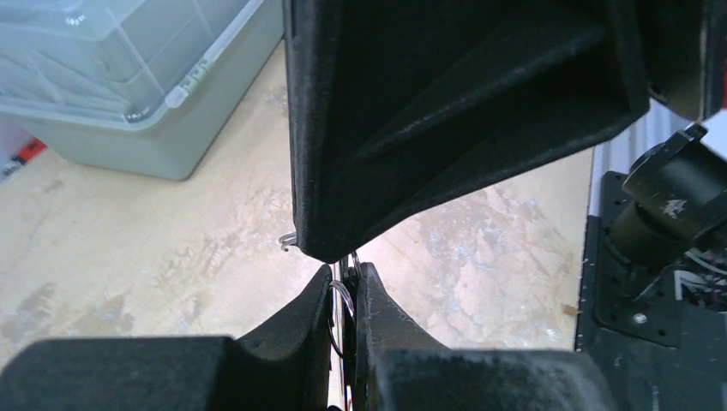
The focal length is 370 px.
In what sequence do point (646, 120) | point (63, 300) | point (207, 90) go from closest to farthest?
point (63, 300)
point (207, 90)
point (646, 120)

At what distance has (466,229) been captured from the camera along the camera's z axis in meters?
0.42

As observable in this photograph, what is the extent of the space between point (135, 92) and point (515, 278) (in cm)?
42.7

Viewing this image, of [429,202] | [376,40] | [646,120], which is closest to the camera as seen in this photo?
[376,40]

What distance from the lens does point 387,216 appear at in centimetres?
8.7

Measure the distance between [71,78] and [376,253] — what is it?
345 mm

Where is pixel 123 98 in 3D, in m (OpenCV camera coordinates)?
(-0.242, -0.108, 0.358)

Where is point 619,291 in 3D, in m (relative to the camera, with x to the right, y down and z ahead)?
(0.243, 0.081, 0.355)

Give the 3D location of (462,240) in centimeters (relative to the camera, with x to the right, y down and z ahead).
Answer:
(10.3, 3.5, 40.8)

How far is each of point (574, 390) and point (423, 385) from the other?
0.043ft

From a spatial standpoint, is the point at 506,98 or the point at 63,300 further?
the point at 63,300

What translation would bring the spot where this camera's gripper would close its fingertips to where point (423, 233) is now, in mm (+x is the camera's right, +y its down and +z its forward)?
(68, 3, 267)

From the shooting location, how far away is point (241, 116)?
1.764ft

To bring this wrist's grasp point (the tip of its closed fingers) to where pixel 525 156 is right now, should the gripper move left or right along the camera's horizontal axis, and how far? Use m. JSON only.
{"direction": "right", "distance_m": 0.039}

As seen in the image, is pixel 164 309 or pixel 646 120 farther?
pixel 646 120

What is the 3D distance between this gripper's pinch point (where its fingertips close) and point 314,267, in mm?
254

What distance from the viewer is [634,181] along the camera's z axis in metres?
0.30

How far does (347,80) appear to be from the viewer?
0.199 ft

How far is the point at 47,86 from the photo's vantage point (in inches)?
14.24

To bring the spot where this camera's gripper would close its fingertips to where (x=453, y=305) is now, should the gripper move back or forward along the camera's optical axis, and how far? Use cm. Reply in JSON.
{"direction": "forward", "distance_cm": 21.8}

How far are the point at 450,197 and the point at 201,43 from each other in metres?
0.46

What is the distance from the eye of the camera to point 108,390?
31 mm

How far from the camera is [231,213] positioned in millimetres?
438

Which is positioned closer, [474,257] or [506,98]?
[506,98]

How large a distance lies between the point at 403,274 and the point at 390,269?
0.048ft

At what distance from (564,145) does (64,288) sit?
492 millimetres

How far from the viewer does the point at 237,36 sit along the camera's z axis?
471mm
